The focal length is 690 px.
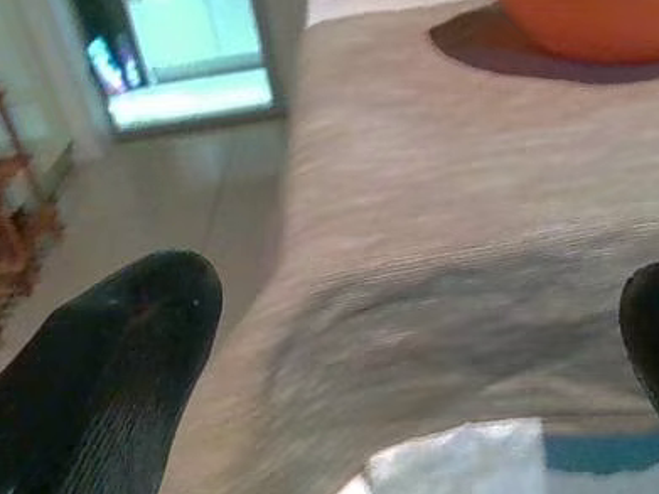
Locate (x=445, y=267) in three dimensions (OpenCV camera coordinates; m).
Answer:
(0.039, 0.007, 0.225)

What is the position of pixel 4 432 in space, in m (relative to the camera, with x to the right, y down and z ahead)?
(-0.029, 0.016, 0.062)

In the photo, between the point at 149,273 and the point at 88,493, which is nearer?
the point at 88,493

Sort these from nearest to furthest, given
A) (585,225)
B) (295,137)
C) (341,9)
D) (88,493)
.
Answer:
(88,493) < (585,225) < (295,137) < (341,9)

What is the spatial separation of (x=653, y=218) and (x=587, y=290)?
0.03 m

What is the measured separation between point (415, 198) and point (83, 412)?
7.68 inches

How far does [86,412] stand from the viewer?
66 millimetres

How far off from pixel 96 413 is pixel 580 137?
243 millimetres

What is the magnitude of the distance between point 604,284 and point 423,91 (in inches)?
5.99

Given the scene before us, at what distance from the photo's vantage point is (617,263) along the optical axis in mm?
221

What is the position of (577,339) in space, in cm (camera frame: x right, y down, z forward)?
(8.9, 3.3, 24.0)

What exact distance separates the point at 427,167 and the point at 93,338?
0.21 meters

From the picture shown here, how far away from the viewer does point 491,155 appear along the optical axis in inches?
10.53

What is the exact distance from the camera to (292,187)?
10.87 inches

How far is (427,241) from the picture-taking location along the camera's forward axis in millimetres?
226

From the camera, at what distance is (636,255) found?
219 millimetres

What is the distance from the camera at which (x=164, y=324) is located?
8.4cm

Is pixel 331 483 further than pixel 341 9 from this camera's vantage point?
No

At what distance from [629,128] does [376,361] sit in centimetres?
13.9

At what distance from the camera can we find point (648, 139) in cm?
25.9

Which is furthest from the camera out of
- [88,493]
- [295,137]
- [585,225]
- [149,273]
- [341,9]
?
[341,9]

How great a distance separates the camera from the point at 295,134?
32.2 cm

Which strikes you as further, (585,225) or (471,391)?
(471,391)
